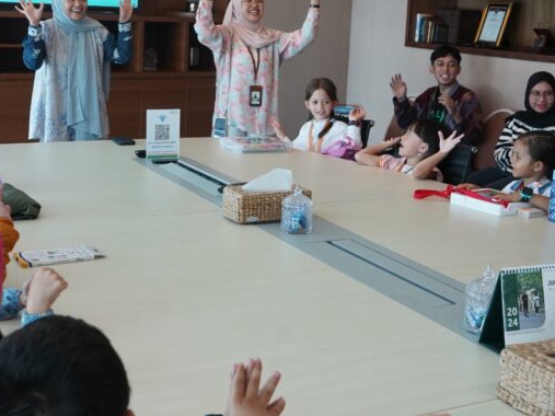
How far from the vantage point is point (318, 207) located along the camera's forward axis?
2.94m

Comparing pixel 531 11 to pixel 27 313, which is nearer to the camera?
pixel 27 313

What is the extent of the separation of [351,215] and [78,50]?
7.85ft

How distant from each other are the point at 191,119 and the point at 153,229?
397 cm

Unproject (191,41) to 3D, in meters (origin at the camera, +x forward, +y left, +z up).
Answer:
(6.39, 0.68, 1.32)

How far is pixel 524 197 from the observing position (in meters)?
3.12

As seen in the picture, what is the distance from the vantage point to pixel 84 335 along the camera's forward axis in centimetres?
108

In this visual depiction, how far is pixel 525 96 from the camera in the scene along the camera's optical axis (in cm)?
491

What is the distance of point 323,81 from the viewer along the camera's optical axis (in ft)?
14.2

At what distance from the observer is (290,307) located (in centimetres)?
194

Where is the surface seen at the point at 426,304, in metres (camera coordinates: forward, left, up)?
(2.00, -0.36, -0.23)

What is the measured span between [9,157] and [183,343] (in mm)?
2122

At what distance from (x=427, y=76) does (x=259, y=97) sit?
1.82m

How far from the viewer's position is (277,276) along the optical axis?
7.07 ft

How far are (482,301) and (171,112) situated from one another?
2.11 metres

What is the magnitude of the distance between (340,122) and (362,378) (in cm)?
288

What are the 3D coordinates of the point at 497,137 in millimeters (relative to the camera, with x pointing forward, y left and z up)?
(5255, -1423, 458)

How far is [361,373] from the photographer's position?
5.26 feet

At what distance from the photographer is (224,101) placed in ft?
15.5

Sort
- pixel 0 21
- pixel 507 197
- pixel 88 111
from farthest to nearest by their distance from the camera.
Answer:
pixel 0 21, pixel 88 111, pixel 507 197

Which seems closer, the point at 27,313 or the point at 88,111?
the point at 27,313

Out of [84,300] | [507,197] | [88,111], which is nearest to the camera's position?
[84,300]

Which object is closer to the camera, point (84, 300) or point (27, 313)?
point (27, 313)
